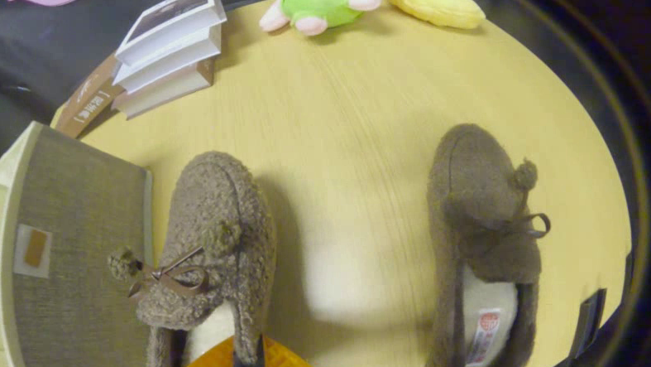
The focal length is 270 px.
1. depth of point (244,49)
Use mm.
about 377 mm
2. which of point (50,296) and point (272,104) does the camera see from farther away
point (272,104)
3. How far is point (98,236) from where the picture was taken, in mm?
about 177 mm
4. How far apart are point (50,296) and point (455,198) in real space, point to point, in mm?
about 292 mm
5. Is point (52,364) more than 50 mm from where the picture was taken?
yep
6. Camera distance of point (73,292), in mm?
about 124 mm
